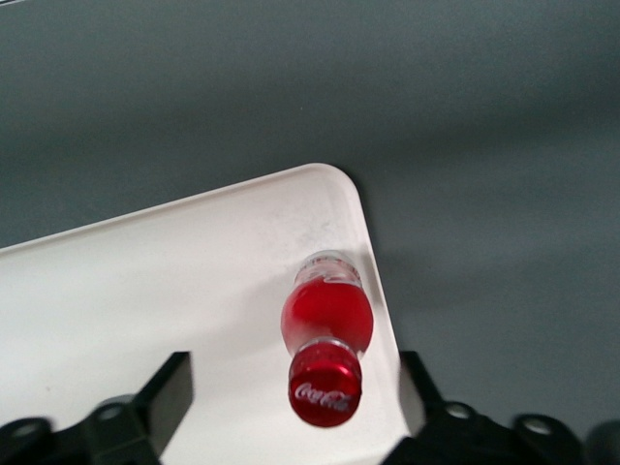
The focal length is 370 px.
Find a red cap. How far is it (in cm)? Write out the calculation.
Pixel: (325, 372)
Endpoints: (325, 340), (325, 426)
Apparent span = 426 - 340 = 86 px
True span ≈ 3.1 cm
Depth = focal length · true span / apparent span = 370 · 3.1 / 86 = 13.3 cm
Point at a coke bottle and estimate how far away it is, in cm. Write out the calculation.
Pixel: (325, 322)
Endpoints: (284, 339), (370, 339)
Apparent span = 370 - 284 = 86 px
True span ≈ 4.5 cm
Depth = focal length · true span / apparent span = 370 · 4.5 / 86 = 19.4 cm
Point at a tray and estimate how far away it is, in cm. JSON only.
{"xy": [192, 273], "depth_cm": 31.5}
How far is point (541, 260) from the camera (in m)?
0.313
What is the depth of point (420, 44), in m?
0.299
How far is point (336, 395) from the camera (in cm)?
13.8
